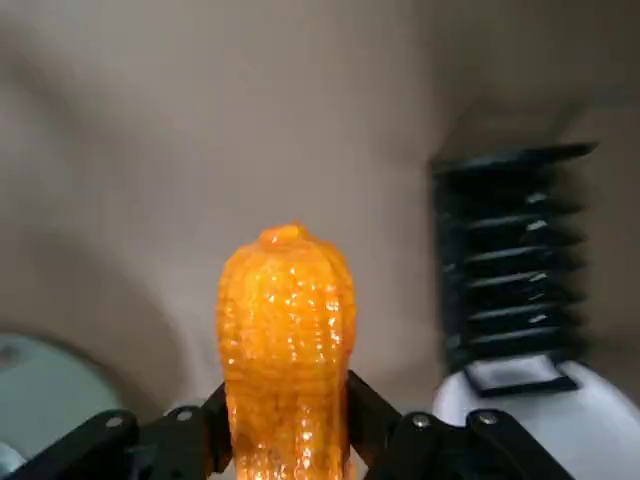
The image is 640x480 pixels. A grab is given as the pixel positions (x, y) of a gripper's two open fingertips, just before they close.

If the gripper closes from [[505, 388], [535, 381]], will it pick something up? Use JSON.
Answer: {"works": false, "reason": "too_narrow"}

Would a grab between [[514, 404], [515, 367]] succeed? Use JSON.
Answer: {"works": true}

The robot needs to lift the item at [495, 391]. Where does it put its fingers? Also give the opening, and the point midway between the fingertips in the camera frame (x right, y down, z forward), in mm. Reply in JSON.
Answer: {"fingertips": [[522, 370], [525, 398]], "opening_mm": 30, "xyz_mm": [204, 144, 388]}

